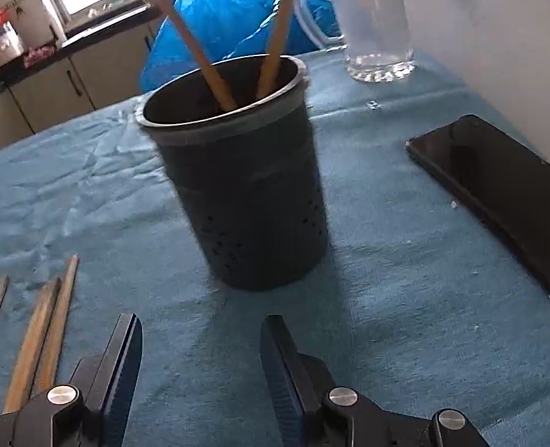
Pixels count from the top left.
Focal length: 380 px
**How far is pixel (334, 207) from me, looking through this camera?**
9.2 inches

**Distance of pixel (485, 88) from the lens?**
18.4 inches

**What is the depth value of pixel (396, 201)?**
9.0 inches

